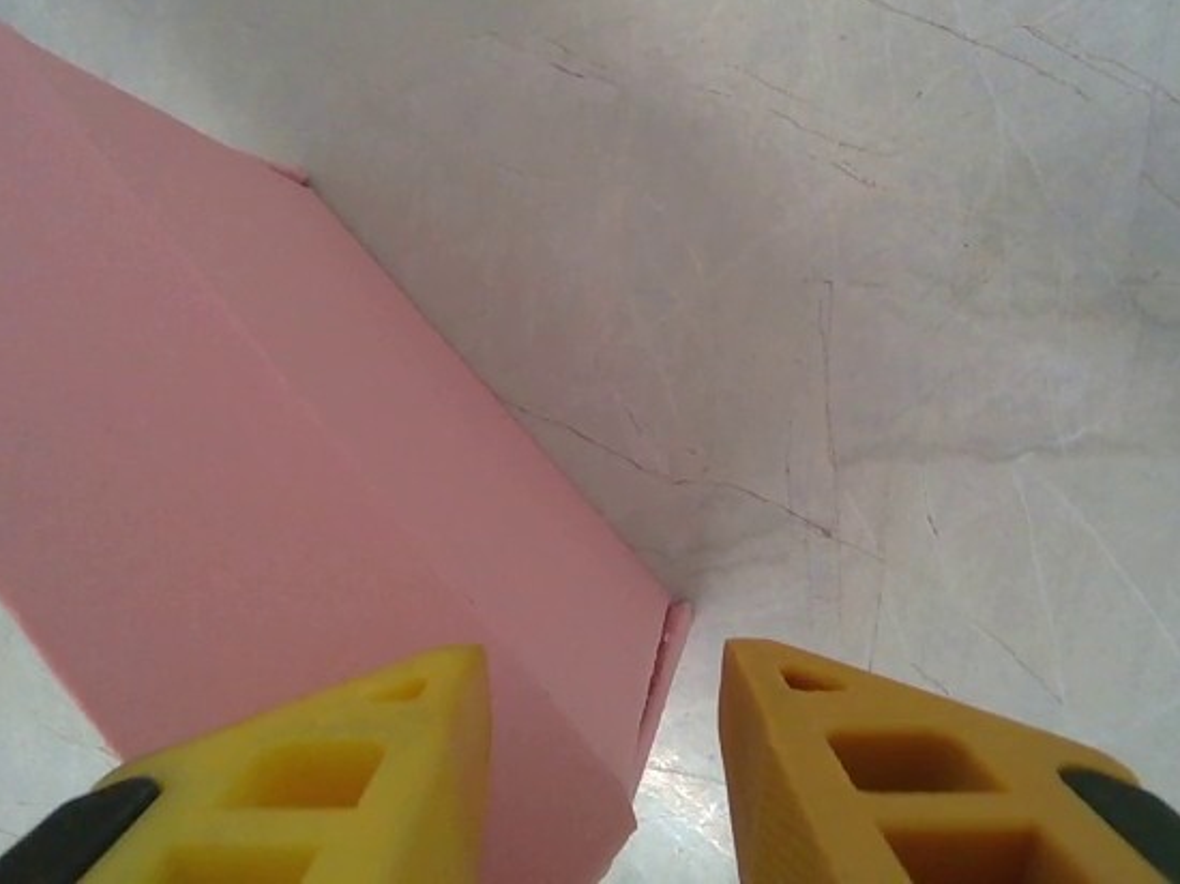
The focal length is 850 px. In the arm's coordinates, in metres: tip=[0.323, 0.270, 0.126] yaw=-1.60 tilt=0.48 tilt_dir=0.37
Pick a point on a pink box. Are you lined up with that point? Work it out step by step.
Pink box: at (226, 475)
Going straight down, the gripper lands at: (697, 508)
Offset right in the image ≈ -0.053 m
Offset up in the image ≈ 0.022 m
Image right, in the arm's axes = (cos(yaw), sin(yaw)) = (cos(-1.60), sin(-1.60)) = (-0.029, -1.000)
Image up, in the arm's axes = (-sin(yaw), cos(yaw)) = (1.000, -0.029)
Move = offset right * image right + offset up * image up = -0.053 * (-0.029, -1.000) + 0.022 * (1.000, -0.029) = (0.024, 0.052) m
New position = tip + move = (0.323, 0.270) + (0.024, 0.052) = (0.347, 0.322) m
Length of the move = sqrt(0.024^2 + 0.052^2) = 0.057 m
Lined up (within 0.02 m)? 0.057 >= 0.02, so no
